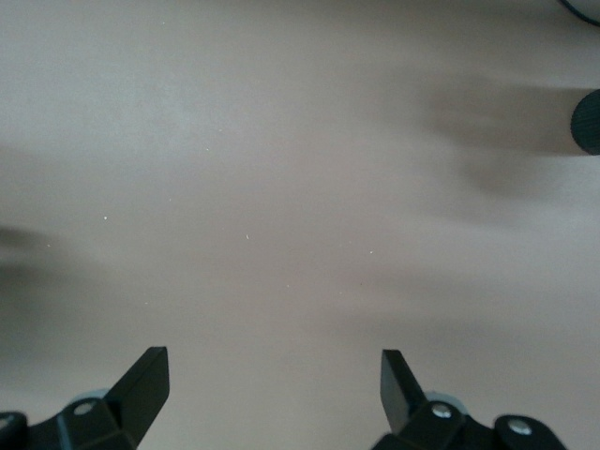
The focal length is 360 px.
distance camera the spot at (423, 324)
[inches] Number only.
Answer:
22.6
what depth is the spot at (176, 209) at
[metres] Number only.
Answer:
0.556
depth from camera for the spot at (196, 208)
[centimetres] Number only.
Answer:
55.6
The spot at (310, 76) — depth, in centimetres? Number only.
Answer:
52.6
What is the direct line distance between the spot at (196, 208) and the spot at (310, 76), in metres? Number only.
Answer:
0.260
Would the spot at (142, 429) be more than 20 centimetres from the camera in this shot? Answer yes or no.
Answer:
no
